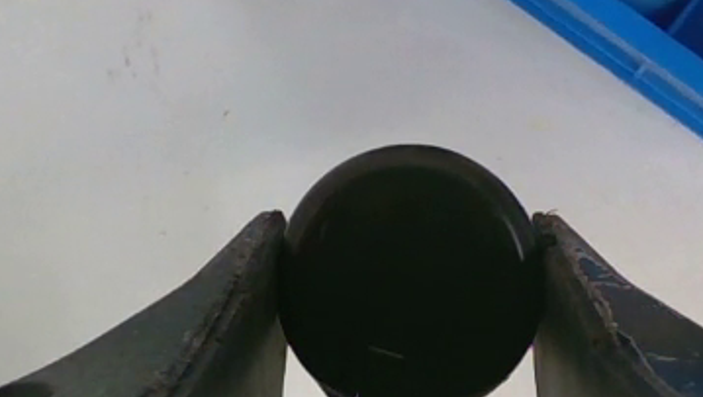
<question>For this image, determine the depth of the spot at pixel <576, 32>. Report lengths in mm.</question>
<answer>332 millimetres.</answer>
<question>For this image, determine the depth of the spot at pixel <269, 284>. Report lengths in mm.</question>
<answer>123 millimetres.</answer>
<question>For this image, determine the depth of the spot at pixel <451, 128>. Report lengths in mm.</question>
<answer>361 millimetres.</answer>
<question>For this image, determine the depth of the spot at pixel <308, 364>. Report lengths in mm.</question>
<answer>130 millimetres.</answer>
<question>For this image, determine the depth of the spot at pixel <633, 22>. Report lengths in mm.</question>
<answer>265 millimetres.</answer>
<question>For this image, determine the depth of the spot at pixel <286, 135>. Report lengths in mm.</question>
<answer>377 millimetres.</answer>
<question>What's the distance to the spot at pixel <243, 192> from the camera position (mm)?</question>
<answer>381 millimetres.</answer>
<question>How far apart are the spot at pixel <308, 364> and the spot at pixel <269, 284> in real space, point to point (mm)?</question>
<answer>15 millimetres.</answer>
